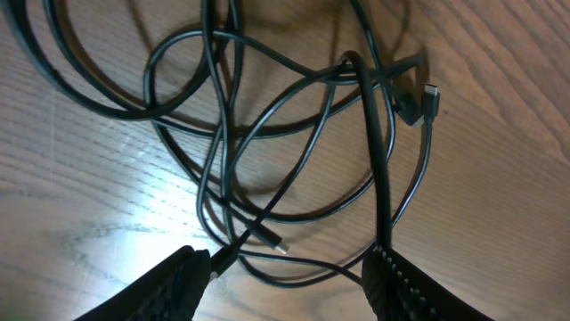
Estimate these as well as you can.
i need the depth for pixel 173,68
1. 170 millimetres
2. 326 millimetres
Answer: 1
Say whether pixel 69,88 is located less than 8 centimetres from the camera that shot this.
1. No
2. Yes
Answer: 1
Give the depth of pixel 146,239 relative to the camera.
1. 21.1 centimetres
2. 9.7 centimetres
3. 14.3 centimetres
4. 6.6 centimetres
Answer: 1
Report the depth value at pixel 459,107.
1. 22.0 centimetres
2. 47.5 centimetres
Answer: 1
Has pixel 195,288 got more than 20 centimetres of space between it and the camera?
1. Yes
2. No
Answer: 2
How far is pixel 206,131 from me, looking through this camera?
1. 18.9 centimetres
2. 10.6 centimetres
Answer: 1
